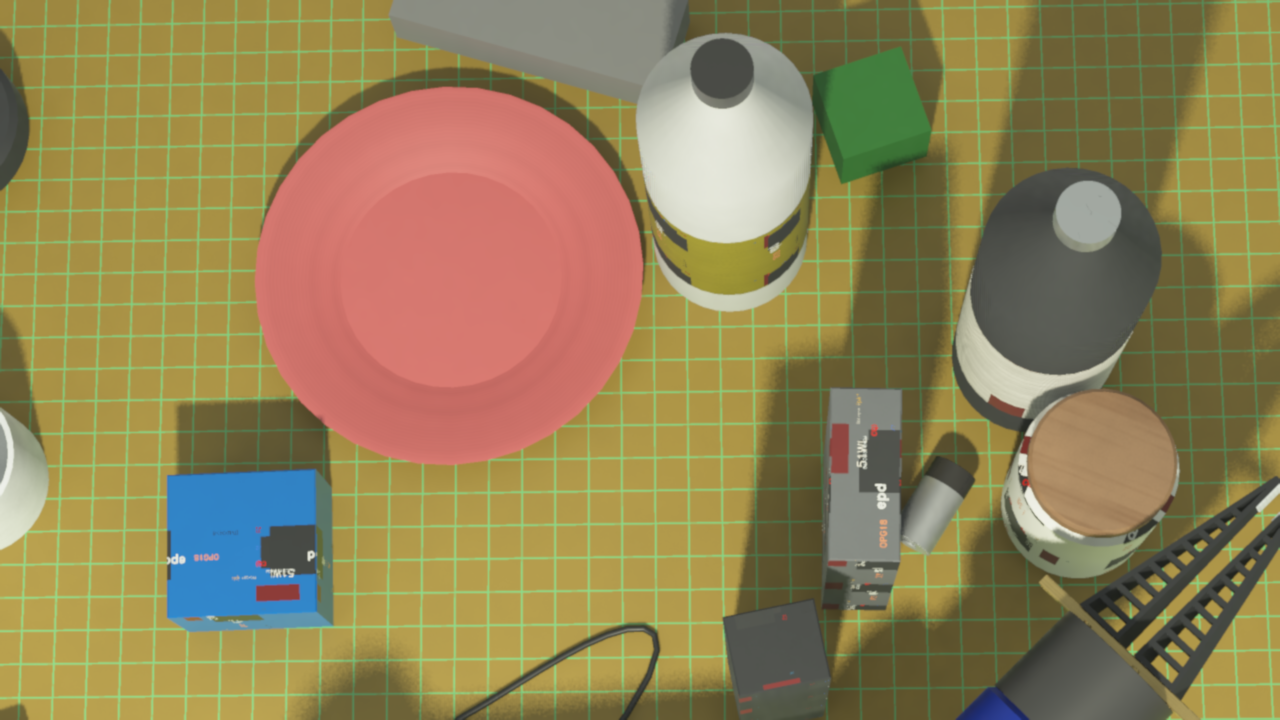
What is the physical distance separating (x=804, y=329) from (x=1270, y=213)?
0.27 m

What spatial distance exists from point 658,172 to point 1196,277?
0.38 m

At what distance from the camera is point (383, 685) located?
162.7cm

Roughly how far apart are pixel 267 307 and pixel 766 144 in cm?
37.3

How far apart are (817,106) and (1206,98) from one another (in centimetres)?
22.5

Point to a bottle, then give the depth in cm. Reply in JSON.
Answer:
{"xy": [727, 169], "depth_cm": 141.9}

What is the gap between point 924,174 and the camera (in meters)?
1.68

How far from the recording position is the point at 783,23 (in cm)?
170.0

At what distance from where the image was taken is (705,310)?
1665 millimetres

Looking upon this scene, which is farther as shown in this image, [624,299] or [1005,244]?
[624,299]

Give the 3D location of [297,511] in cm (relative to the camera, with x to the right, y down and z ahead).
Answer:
(-18.6, 8.2, 158.6)

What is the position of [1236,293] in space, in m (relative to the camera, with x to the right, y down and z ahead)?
(0.338, -0.038, 1.654)

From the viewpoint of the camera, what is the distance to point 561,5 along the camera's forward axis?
5.465 feet

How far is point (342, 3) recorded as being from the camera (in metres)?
1.71

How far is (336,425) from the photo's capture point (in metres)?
1.64

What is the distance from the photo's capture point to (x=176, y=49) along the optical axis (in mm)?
1712

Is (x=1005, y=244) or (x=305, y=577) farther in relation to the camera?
(x=305, y=577)
